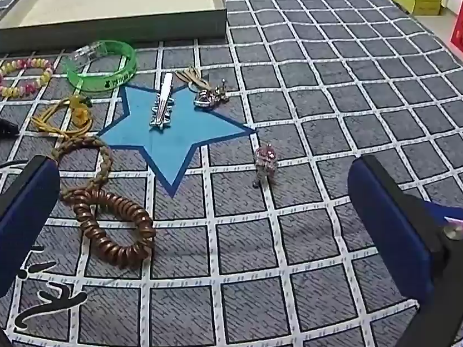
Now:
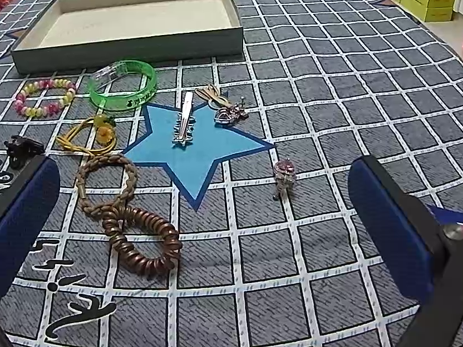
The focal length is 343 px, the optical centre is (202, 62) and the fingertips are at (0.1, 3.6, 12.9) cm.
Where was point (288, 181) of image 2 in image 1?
[269, 168]
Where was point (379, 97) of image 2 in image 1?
[365, 85]
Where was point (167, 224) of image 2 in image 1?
[141, 211]
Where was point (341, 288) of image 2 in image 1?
[324, 283]
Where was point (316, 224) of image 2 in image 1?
[298, 214]
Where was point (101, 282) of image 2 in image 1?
[71, 270]
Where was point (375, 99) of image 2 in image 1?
[361, 87]
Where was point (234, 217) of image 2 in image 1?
[212, 205]
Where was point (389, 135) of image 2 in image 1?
[375, 125]
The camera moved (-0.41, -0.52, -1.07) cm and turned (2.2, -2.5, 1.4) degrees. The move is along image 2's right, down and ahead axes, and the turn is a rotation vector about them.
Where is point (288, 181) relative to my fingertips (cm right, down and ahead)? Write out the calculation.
Match in image 1: (269, 168)
Lens distortion: too large to triangulate
Estimated depth ≈ 24.0 cm
Right of the camera ≈ 6.5 cm
Down from the camera ≈ 8.9 cm
From the fingertips = (right, down, depth) - fingertips = (6.5, 8.9, 24.0) - (0.1, 3.6, 12.9) = (6.4, 5.3, 11.1) cm
Is that point where the fingertips would close? no
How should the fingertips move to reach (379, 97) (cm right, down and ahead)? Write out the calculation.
Match in image 1: (365, 85)
Lens distortion: too large to triangulate
Estimated depth ≈ 31.5 cm
Right of the camera ≈ 18.0 cm
Down from the camera ≈ 3.6 cm
From the fingertips = (right, down, depth) - fingertips = (18.0, 3.6, 31.5) - (0.1, 3.6, 12.9) = (17.9, 0.0, 18.6) cm
Is that point where the fingertips would close? no
